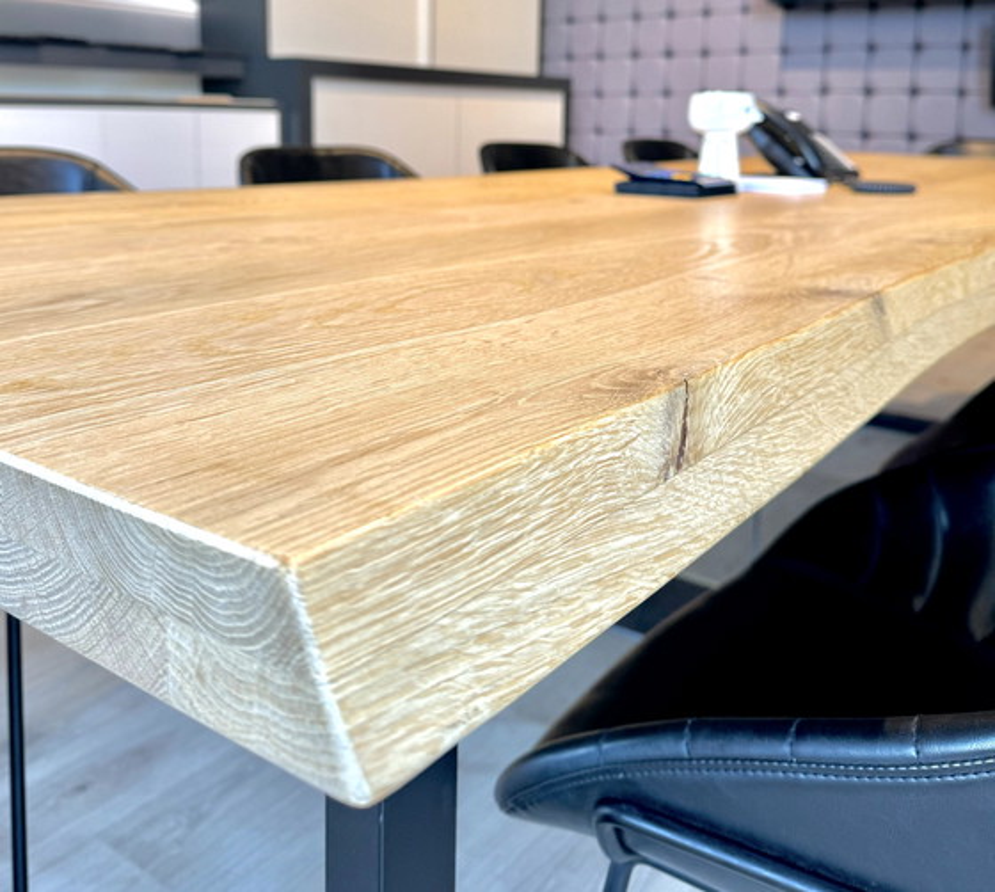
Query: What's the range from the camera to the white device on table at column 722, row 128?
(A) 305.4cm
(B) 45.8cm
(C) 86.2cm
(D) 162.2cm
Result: (A) 305.4cm
